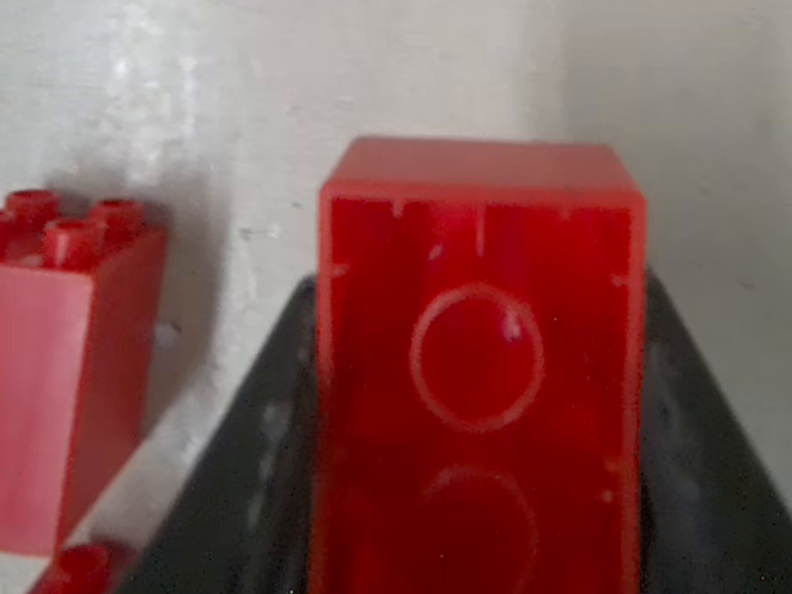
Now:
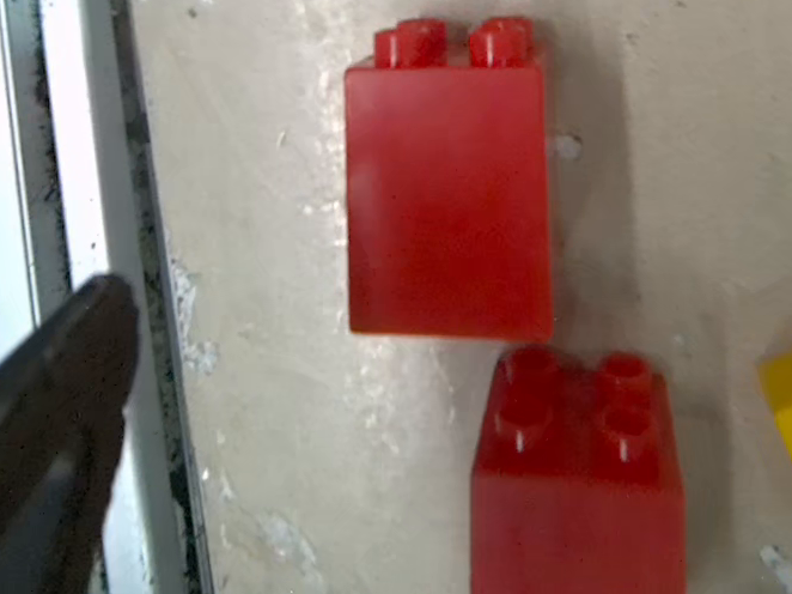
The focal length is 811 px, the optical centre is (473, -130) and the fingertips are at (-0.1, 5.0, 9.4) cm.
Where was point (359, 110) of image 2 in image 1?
out of view
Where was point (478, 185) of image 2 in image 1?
[15, 390]
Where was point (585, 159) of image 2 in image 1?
[181, 349]
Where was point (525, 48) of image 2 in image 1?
[104, 247]
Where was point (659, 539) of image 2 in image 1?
out of view
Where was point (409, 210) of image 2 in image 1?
out of view
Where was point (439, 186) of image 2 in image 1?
out of view
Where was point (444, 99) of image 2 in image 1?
out of view
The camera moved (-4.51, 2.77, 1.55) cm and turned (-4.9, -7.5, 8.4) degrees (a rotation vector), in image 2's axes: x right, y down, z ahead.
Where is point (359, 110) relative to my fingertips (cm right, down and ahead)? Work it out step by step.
In image 1: out of view, so can't triangulate
Depth by eye ≈ 13.3 cm
Right of the camera ≈ -1.9 cm
Down from the camera ≈ 3.7 cm
Offset = (right, down, depth) - fingertips = (-1.9, 3.7, 13.3) - (-0.1, 5.0, 9.4) = (-1.8, -1.3, 3.9) cm
Is that point where the fingertips would close? no
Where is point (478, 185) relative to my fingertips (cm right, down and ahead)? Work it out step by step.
In image 1: (15, 390)
Lens distortion: small
Without the rotation = (15, 390) rotated by (4.9, 7.5, -8.4) degrees = (230, 319)
Parallax in x = 230 - 478 = -248 px
Pixels from centre = 230 - 473 = -243 px
Depth = (focal length · move right - pixels from centre · move ahead) / parallax = (811 · (-4.51) - (-243) · 1.55) / (-248) = (-3657.61 - (-376.65)) / (-248) = -3280.96 / (-248) = 13.2 cm
Right of the camera ≈ 0.1 cm
Down from the camera ≈ 4.8 cm
Offset = (right, down, depth) - fingertips = (0.1, 4.8, 13.2) - (-0.1, 5.0, 9.4) = (0.2, -0.2, 3.8) cm
Is that point where the fingertips would close? no
